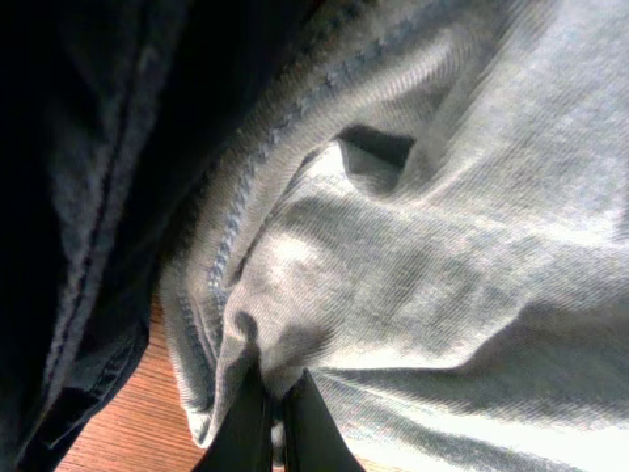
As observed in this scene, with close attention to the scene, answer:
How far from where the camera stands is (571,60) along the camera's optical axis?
0.070 meters

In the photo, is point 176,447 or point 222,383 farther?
point 176,447

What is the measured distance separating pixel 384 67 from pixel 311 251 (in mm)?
35

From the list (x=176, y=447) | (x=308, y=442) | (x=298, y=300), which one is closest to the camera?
(x=308, y=442)

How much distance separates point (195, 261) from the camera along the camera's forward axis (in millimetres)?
82

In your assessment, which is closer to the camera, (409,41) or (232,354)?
(409,41)

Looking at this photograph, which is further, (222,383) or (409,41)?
(222,383)

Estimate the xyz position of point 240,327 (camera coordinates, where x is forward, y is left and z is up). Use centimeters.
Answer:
(8.8, 1.6, -1.9)

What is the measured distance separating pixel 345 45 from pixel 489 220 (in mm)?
42

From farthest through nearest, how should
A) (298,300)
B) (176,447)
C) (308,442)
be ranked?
(176,447), (298,300), (308,442)

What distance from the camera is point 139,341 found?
0.273 feet

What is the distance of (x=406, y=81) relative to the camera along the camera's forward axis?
70mm

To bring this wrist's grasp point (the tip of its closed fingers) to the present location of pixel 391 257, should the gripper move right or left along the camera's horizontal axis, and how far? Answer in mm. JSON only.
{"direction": "right", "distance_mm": 23}

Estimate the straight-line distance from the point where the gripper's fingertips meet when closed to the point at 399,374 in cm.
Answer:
2.7

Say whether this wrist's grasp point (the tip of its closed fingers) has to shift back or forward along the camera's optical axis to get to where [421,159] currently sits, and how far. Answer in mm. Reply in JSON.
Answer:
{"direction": "back", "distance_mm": 19}

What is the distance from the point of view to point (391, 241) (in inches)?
3.30

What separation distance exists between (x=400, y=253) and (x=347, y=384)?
3.4 centimetres

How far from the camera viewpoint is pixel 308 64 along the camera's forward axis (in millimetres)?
68

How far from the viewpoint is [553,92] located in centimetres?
7.3

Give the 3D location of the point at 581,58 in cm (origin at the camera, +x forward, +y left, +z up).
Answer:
(7.0, -4.2, 2.8)

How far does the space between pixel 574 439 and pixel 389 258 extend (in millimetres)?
66

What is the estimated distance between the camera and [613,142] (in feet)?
0.253

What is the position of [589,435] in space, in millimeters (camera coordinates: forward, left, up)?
(102, -63, -46)

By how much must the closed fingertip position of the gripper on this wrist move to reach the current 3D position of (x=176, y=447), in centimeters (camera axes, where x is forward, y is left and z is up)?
(2.1, 3.1, -2.5)

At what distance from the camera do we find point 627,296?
0.091 m

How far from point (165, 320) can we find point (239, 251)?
0.024 meters
